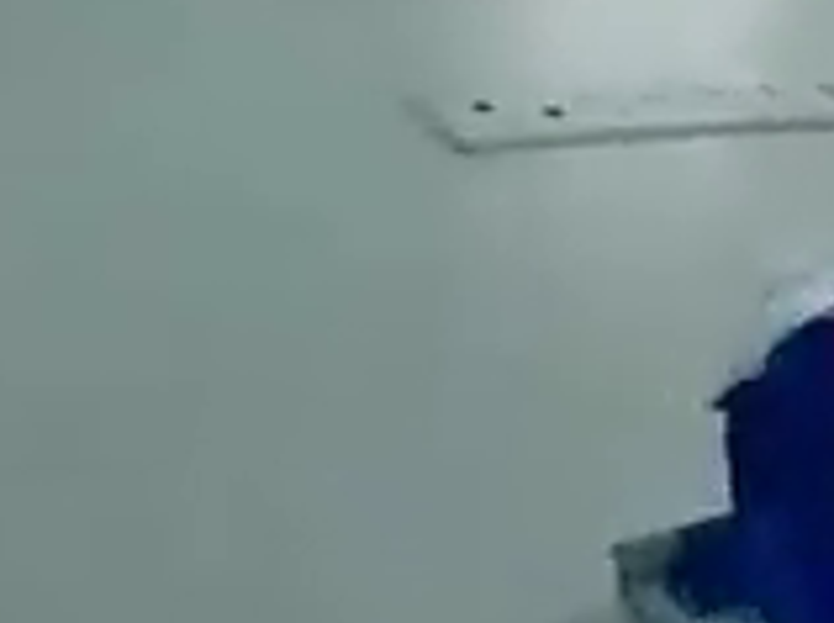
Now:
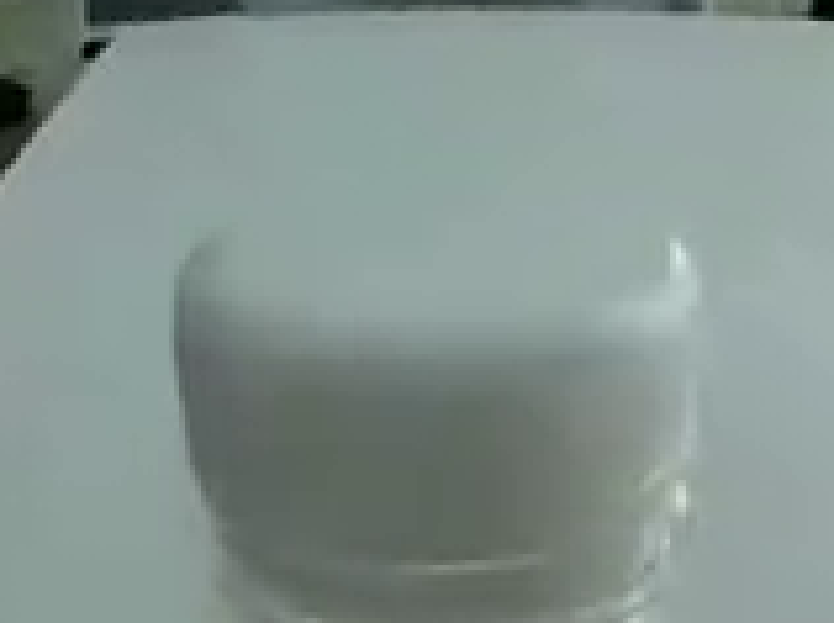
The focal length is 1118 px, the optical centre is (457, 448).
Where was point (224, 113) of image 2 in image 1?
out of view
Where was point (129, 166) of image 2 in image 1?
out of view
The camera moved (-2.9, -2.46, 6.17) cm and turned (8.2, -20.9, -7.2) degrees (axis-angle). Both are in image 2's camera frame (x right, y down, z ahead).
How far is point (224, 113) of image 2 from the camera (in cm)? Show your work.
Same point in image 1: out of view, so can't triangulate
Depth by eye ≈ 65.2 cm
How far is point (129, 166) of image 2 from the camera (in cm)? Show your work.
Same point in image 1: out of view, so can't triangulate
Depth by eye ≈ 58.0 cm
